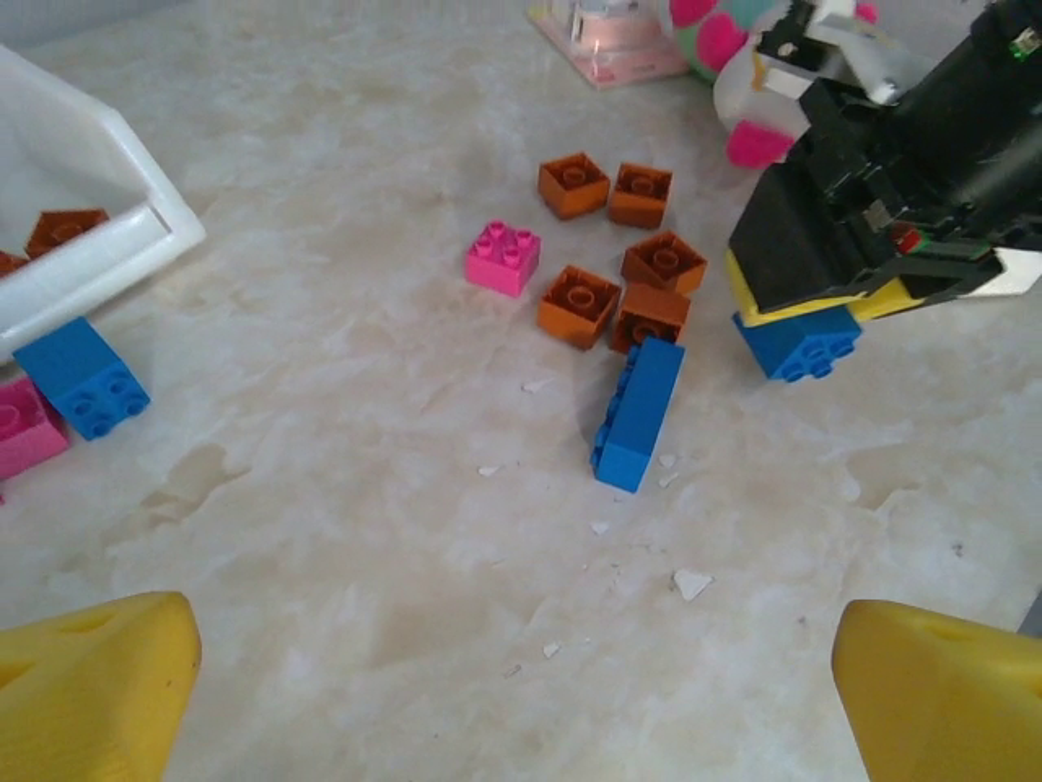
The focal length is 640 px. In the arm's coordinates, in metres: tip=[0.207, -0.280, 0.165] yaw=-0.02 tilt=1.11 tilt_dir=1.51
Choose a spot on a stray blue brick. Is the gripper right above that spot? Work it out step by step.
Stray blue brick: at (801, 346)
Where the gripper would land: (480, 772)
Error right in the picture ≈ 0.131 m
Error up in the picture ≈ 0.154 m
Picture right, in the arm's axes = (cos(yaw), sin(yaw)) = (cos(-0.02), sin(-0.02)) = (1.000, -0.020)
Picture up, in the arm's axes = (-sin(yaw), cos(yaw)) = (0.020, 1.000)
Move = error right × picture right + error up × picture up = 0.131 × (1.000, -0.020) + 0.154 × (0.020, 1.000) = (0.134, 0.151) m
Goal = tip + move = (0.207, -0.280) + (0.134, 0.151) = (0.341, -0.129) m
Length of the move = √(0.134² + 0.151²) = 0.202 m
Lined up (within 0.02 m)? 0.202 ≥ 0.02, so no
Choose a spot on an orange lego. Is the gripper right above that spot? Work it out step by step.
Orange lego: at (663, 261)
Where the gripper would land: (480, 772)
Error right in the picture ≈ 0.089 m
Error up in the picture ≈ 0.238 m
Picture right, in the arm's axes = (cos(yaw), sin(yaw)) = (cos(-0.02), sin(-0.02)) = (1.000, -0.020)
Picture up, in the arm's axes = (-sin(yaw), cos(yaw)) = (0.020, 1.000)
Move = error right × picture right + error up × picture up = 0.089 × (1.000, -0.020) + 0.238 × (0.020, 1.000) = (0.094, 0.236) m
Goal = tip + move = (0.207, -0.280) + (0.094, 0.236) = (0.301, -0.044) m
Length of the move = √(0.094² + 0.236²) = 0.254 m
Lined up (within 0.02 m)? 0.254 ≥ 0.02, so no
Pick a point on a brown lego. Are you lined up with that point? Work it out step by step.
Brown lego: at (577, 308)
Where the gripper would land: (480, 772)
Error right in the picture ≈ 0.040 m
Error up in the picture ≈ 0.199 m
Picture right, in the arm's axes = (cos(yaw), sin(yaw)) = (cos(-0.02), sin(-0.02)) = (1.000, -0.020)
Picture up, in the arm's axes = (-sin(yaw), cos(yaw)) = (0.020, 1.000)
Move = error right × picture right + error up × picture up = 0.040 × (1.000, -0.020) + 0.199 × (0.020, 1.000) = (0.044, 0.198) m
Goal = tip + move = (0.207, -0.280) + (0.044, 0.198) = (0.251, -0.082) m
Length of the move = √(0.044² + 0.198²) = 0.203 m
Lined up (within 0.02 m)? 0.203 ≥ 0.02, so no
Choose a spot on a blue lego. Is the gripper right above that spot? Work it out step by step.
Blue lego: at (74, 367)
Where the gripper would land: (480, 772)
Error right in the picture ≈ -0.181 m
Error up in the picture ≈ 0.144 m
Picture right, in the arm's axes = (cos(yaw), sin(yaw)) = (cos(-0.02), sin(-0.02)) = (1.000, -0.020)
Picture up, in the arm's axes = (-sin(yaw), cos(yaw)) = (0.020, 1.000)
Move = error right × picture right + error up × picture up = -0.181 × (1.000, -0.020) + 0.144 × (0.020, 1.000) = (-0.178, 0.148) m
Goal = tip + move = (0.207, -0.280) + (-0.178, 0.148) = (0.029, -0.132) m
Length of the move = √((-0.178)² + 0.148²) = 0.231 m
Lined up (within 0.02 m)? 0.231 ≥ 0.02, so no
